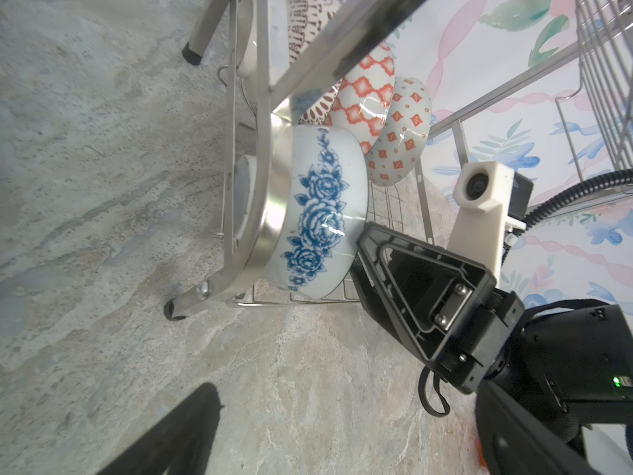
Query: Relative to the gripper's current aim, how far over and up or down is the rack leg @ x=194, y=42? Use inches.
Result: left: 5.4 in / up: 5.2 in
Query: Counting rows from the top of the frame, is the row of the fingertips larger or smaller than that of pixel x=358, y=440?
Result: smaller
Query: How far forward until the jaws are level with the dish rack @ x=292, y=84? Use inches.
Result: 2.5 in
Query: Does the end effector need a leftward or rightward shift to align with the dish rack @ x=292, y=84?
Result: left
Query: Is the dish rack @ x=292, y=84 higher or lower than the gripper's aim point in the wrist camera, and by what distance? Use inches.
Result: up: 3.7 in
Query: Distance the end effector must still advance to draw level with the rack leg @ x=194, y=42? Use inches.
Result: 9.3 in
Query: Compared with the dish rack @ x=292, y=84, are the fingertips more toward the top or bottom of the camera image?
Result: bottom
